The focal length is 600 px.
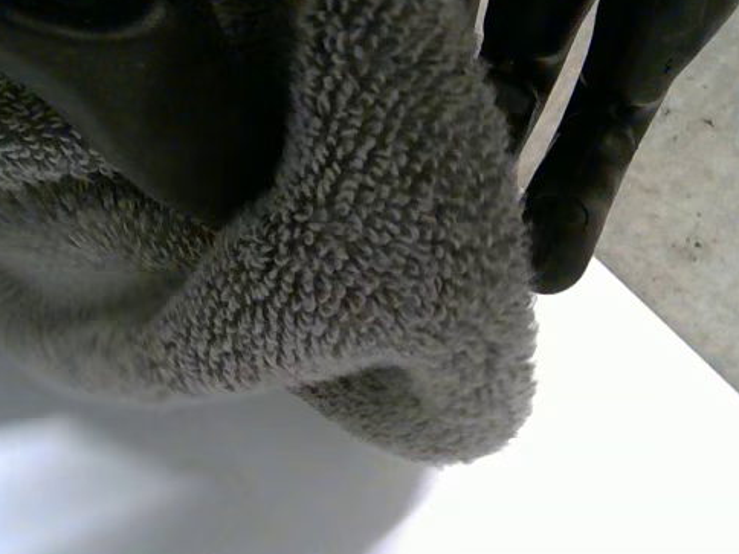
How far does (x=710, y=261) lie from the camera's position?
23.42 inches

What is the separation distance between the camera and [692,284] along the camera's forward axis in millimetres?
606

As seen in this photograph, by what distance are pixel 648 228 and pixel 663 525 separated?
36.9 cm

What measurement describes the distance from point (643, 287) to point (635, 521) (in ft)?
1.198

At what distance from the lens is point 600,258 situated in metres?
0.655

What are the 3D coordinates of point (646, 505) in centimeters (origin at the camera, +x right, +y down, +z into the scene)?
(15.7, 13.0, 34.0)

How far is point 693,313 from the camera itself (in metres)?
0.609

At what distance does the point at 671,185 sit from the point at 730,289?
11.6cm

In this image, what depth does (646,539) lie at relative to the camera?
0.313 meters

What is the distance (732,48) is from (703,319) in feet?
0.847

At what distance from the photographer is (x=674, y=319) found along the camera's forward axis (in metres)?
0.621

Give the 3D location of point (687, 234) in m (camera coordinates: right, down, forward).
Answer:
(0.317, -0.042, 0.604)

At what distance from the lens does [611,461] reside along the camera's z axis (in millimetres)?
356

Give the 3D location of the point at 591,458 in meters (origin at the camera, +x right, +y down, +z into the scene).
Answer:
(0.127, 0.104, 0.344)

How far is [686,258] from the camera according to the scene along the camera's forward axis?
607 mm

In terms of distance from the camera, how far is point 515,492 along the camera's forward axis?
278mm
